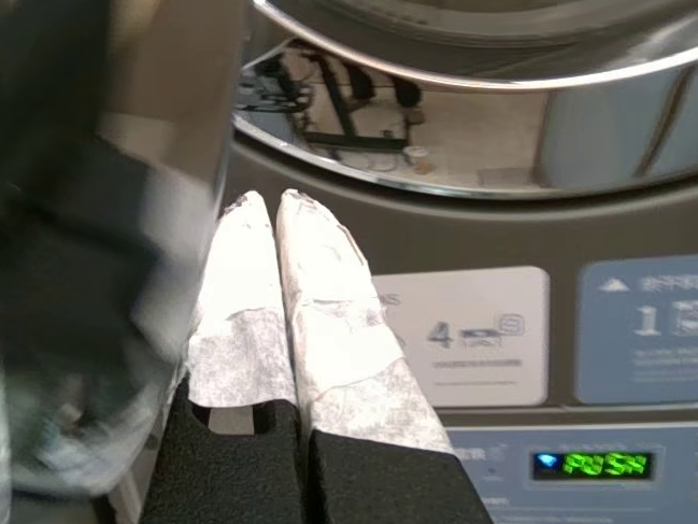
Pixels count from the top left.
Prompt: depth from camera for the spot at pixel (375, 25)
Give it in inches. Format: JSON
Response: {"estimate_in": 14.5}

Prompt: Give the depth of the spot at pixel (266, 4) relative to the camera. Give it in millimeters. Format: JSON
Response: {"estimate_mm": 354}

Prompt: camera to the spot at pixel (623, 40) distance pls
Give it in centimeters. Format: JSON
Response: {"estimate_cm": 36.9}

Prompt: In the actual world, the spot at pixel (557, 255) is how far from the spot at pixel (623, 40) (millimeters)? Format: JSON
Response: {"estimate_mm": 118}

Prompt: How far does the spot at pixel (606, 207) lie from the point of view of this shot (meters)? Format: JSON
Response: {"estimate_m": 0.405}

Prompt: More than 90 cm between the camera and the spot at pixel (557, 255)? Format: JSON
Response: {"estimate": false}

